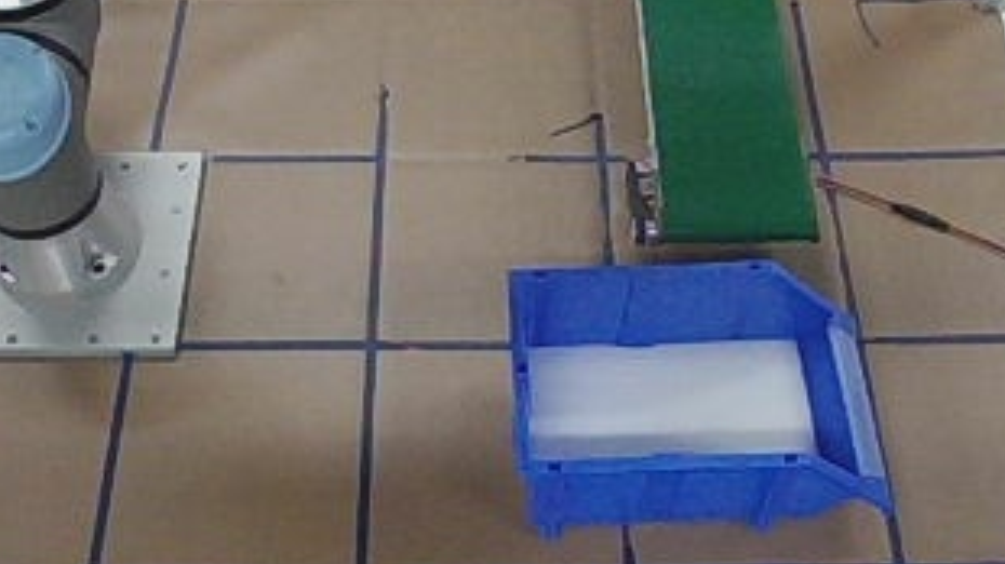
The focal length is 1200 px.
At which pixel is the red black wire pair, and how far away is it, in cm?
(912, 215), 125.3 cm
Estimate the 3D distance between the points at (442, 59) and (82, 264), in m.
0.475
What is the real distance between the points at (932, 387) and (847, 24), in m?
0.491
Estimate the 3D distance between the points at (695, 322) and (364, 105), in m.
0.476
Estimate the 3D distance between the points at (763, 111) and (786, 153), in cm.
5.6
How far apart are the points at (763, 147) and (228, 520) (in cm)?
64.6
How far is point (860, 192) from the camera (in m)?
1.267
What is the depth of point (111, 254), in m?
1.187
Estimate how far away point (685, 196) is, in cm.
118.3
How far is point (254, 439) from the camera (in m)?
1.132
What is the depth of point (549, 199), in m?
1.264
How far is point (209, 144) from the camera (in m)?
1.309
